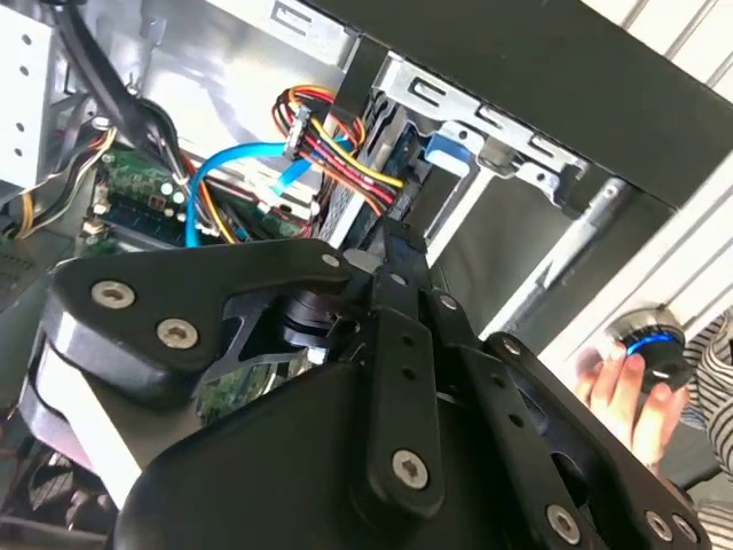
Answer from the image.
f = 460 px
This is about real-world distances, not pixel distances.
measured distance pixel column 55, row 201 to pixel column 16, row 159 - 8 inches
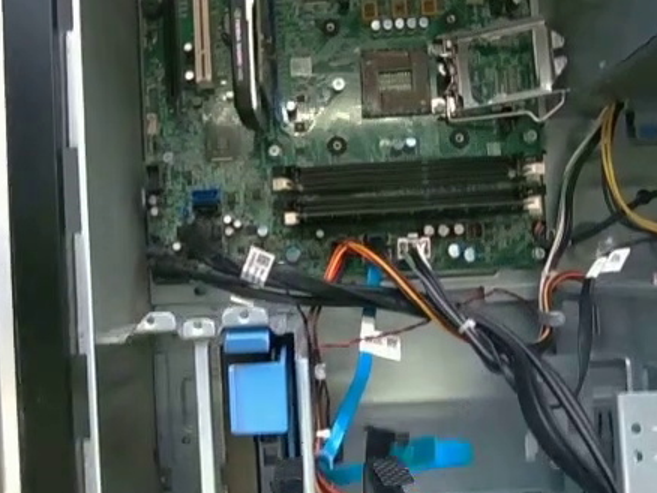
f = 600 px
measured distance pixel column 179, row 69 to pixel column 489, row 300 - 9 inches
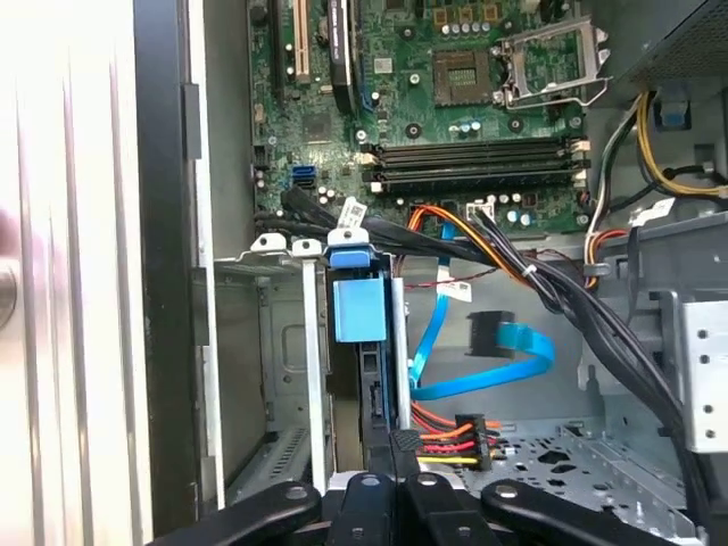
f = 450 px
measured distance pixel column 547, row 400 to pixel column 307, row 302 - 9 inches
